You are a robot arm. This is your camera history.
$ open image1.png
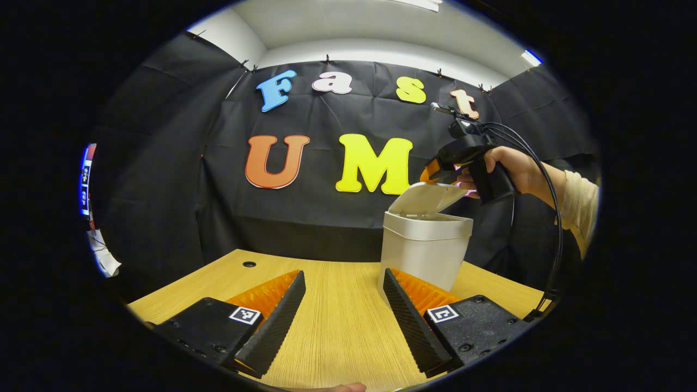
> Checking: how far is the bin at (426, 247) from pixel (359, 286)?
Roughly 0.269 metres.
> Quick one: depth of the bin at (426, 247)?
Roughly 0.281 metres.
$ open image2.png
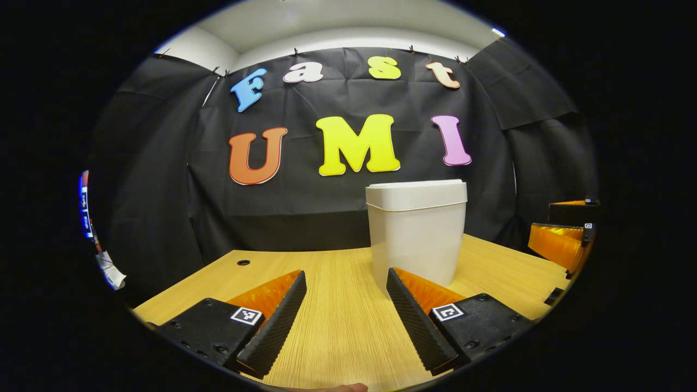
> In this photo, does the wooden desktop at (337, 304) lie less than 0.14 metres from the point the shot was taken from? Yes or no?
No.
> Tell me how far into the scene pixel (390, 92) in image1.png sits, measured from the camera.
Roughly 0.712 metres.
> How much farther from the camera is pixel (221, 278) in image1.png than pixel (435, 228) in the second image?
0.082 metres.
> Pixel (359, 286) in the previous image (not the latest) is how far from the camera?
Roughly 0.444 metres.
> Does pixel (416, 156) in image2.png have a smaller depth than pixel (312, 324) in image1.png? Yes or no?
No.
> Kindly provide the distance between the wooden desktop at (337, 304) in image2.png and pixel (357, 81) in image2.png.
Roughly 0.944 metres.
